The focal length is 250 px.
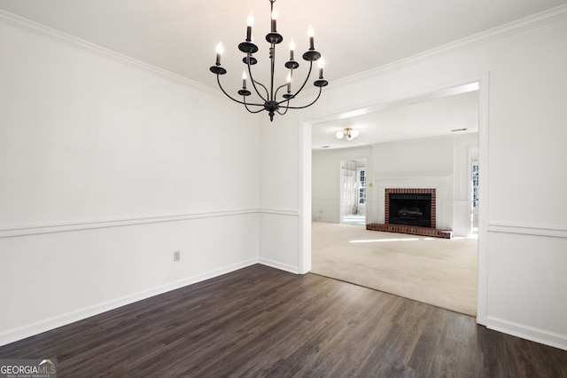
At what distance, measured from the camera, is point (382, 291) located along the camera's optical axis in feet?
10.2

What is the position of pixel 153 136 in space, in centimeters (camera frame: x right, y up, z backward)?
(-154, 63, -300)

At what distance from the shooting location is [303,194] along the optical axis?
372cm

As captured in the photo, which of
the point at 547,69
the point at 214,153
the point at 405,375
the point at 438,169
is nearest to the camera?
the point at 405,375

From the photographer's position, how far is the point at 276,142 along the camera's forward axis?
4.04 metres

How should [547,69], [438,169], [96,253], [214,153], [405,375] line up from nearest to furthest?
[405,375], [547,69], [96,253], [214,153], [438,169]

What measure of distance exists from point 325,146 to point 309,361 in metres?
7.15

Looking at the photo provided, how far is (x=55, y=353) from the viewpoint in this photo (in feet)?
6.38

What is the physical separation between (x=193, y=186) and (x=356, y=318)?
249 centimetres

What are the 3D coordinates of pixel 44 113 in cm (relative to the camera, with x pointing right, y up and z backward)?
(-215, 68, -228)

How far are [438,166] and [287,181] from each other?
16.6 ft

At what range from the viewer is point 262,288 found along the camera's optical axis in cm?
317

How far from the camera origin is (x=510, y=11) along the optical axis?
203cm

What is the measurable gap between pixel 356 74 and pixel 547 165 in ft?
6.66

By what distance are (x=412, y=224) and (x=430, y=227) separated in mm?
474

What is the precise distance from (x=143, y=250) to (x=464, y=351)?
3.20 m

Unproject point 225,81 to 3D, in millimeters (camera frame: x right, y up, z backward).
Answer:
(-757, 1404, -3303)

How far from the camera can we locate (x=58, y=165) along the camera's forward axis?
2.35 metres

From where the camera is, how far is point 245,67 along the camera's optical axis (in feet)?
9.59

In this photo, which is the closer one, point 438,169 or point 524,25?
point 524,25

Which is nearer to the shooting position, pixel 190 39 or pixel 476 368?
pixel 476 368

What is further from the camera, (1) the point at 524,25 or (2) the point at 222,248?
(2) the point at 222,248

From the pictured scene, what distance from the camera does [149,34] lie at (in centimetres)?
234
